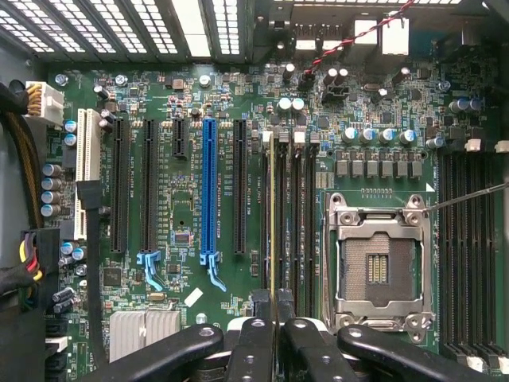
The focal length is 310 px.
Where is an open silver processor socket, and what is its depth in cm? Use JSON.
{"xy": [381, 271], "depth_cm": 21.4}
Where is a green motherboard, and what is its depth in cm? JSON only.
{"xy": [192, 104], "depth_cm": 21.9}
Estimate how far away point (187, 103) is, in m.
0.219
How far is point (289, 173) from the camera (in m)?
0.216
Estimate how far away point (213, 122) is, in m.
0.210
